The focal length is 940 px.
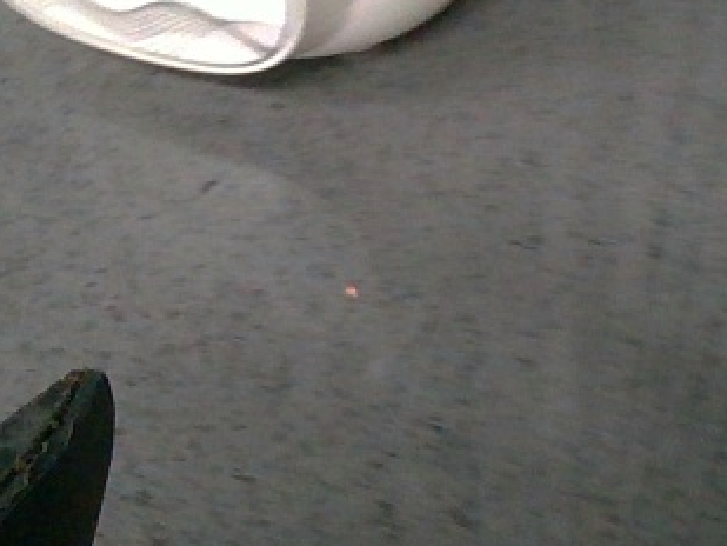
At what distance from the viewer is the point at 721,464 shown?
9.22 inches

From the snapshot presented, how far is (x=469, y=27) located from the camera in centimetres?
35.1

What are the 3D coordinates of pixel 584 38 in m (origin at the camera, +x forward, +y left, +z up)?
(0.337, -0.082, 0.086)

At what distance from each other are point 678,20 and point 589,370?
15.4 centimetres

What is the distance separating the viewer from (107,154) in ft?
1.11

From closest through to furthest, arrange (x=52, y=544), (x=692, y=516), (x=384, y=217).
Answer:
(x=52, y=544) < (x=692, y=516) < (x=384, y=217)

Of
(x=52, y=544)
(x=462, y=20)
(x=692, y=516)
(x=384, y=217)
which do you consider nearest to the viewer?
(x=52, y=544)

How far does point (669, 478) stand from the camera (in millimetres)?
234

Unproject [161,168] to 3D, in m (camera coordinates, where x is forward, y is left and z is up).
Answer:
(0.330, 0.071, 0.037)

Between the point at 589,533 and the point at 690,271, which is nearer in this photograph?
the point at 589,533

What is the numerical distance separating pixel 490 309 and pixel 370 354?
1.46 inches

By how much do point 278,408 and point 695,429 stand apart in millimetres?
111

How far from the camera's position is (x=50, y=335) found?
0.29m

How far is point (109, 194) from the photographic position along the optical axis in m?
0.33

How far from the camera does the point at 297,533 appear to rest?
9.54 inches

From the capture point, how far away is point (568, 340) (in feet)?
0.86

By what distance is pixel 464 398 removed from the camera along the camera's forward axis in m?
0.26

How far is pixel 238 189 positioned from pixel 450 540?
0.14m

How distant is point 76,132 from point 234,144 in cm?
6.4

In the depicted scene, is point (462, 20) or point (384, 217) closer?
point (384, 217)

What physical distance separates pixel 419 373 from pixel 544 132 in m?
0.10

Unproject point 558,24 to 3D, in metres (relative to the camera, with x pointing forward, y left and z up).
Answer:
(0.345, -0.074, 0.094)

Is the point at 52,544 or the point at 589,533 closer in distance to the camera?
the point at 52,544
